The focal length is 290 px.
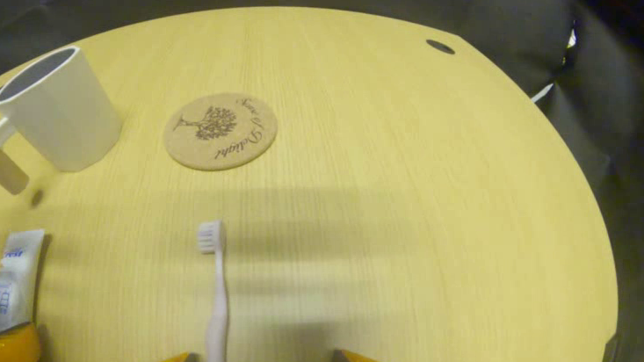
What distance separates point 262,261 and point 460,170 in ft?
0.597

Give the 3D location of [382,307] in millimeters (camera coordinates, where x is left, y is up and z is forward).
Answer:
(-41, -85, 162)

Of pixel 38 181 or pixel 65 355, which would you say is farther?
pixel 38 181

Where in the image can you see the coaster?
(220, 131)

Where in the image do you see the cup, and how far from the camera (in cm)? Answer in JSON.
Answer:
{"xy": [58, 110], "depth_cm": 15.0}

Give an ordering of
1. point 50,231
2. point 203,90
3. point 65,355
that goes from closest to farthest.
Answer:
point 65,355
point 50,231
point 203,90

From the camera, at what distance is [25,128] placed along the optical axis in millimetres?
138

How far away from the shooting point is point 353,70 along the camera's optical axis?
11.69 inches

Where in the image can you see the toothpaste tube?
[16,281]

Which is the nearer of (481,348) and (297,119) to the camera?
(481,348)

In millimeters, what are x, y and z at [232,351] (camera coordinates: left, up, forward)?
(50, -113, 137)

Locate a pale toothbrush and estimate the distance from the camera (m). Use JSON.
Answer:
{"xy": [216, 329], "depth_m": 0.138}

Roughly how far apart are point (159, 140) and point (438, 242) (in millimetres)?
248

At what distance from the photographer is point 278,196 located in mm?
201

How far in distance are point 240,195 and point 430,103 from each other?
211 mm

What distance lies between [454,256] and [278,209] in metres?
0.130

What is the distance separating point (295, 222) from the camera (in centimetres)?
19.0

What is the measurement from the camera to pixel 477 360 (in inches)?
5.72

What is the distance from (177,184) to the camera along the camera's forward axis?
206 mm

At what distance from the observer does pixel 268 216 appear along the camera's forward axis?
192mm

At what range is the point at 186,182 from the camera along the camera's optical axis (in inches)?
8.19
